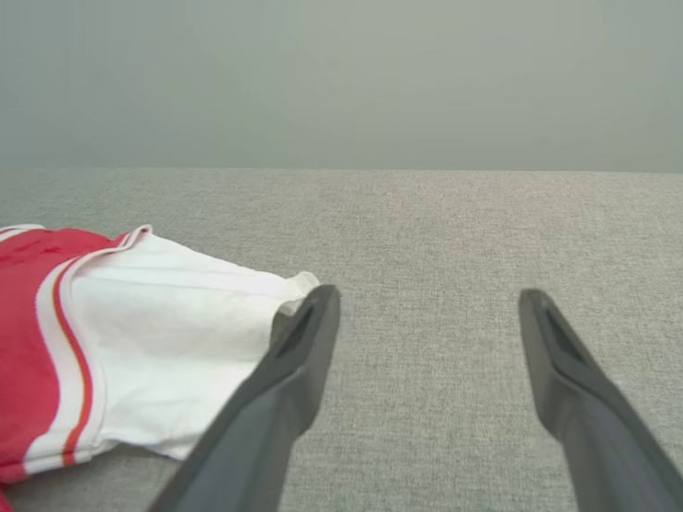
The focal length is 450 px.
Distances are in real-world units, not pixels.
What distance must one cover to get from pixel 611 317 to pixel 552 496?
9.9 centimetres

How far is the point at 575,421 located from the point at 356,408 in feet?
0.40

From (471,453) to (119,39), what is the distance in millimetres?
619

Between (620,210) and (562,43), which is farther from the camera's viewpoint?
(562,43)

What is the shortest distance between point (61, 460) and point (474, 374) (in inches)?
6.19

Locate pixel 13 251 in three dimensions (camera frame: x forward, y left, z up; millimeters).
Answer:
(266, 173, 2)

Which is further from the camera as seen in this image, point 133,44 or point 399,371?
point 133,44

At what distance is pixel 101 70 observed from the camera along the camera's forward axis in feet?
2.01

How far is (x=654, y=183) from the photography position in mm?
321

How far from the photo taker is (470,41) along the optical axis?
1.598ft

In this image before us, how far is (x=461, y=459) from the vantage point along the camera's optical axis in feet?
0.53

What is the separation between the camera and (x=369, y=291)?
0.783ft

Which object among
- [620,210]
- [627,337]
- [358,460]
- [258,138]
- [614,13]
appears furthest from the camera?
[258,138]

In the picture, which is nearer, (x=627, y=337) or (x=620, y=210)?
(x=627, y=337)

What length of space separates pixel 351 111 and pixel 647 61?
34.8 cm

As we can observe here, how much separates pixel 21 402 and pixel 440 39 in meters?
0.48

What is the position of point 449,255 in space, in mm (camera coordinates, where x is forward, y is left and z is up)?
(257, -63, 0)

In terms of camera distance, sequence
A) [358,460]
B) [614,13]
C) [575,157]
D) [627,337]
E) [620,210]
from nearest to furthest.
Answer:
[358,460] < [627,337] < [620,210] < [614,13] < [575,157]

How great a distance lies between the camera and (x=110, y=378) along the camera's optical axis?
204mm

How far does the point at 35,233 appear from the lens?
27.7 centimetres

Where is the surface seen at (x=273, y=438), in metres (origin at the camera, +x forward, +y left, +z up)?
(0.074, 0.011, -0.029)

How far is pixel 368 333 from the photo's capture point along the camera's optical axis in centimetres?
21.6

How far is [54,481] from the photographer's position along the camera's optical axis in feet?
0.59
